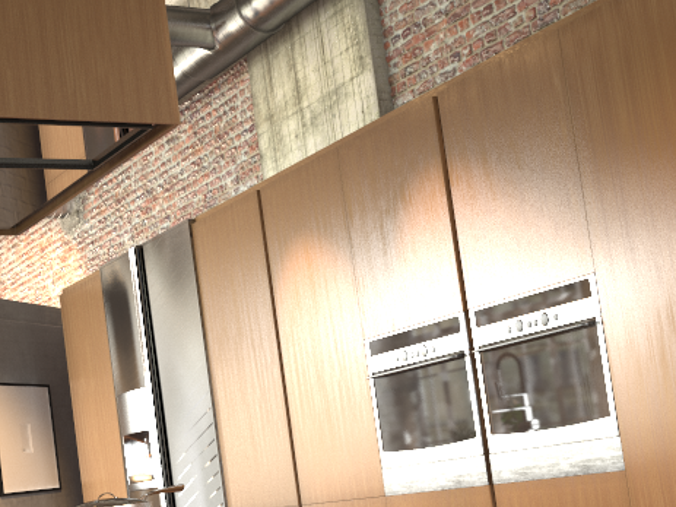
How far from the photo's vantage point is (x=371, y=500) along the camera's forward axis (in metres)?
6.56

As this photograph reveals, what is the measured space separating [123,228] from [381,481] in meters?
5.60

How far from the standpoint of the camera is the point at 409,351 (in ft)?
20.5

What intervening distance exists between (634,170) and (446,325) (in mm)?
1402

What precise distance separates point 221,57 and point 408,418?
356cm

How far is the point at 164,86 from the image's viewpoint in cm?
423

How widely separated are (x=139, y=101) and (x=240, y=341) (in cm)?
370

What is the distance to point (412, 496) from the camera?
246 inches

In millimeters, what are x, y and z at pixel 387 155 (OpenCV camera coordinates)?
(245, -473, 6353)

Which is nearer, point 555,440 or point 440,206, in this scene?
point 555,440

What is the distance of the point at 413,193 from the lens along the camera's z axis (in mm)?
6171

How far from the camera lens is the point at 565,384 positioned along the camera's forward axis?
5276 millimetres

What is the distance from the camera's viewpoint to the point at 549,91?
17.5ft

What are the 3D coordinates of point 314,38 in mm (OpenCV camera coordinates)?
(-139, -1366, 8467)

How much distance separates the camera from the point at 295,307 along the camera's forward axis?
716 cm

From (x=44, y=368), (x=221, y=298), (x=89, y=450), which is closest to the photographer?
(x=221, y=298)

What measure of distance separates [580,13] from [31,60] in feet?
7.37

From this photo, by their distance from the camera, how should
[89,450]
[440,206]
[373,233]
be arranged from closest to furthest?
[440,206], [373,233], [89,450]

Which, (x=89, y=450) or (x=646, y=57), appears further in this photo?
(x=89, y=450)

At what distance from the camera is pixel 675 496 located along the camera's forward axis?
4748 millimetres

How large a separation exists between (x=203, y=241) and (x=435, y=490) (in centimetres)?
267

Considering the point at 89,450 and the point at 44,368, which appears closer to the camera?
the point at 89,450

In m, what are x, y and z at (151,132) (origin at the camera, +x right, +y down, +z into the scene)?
(-0.61, -0.39, 4.38)
